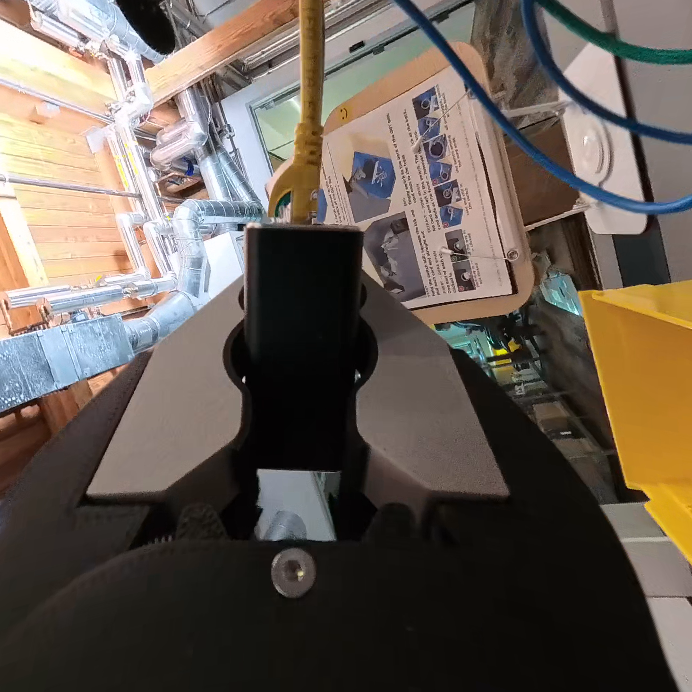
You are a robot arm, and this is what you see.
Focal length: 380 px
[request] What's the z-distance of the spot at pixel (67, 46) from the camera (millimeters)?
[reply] roughly 2414 mm
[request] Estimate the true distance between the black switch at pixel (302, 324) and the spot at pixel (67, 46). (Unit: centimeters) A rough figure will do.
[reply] roughly 384 cm
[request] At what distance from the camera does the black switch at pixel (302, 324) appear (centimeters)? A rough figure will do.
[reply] roughly 9 cm
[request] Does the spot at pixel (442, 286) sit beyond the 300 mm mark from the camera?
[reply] yes
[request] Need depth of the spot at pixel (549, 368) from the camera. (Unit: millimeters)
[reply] roughly 5142 mm
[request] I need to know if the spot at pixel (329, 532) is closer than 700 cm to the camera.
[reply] yes
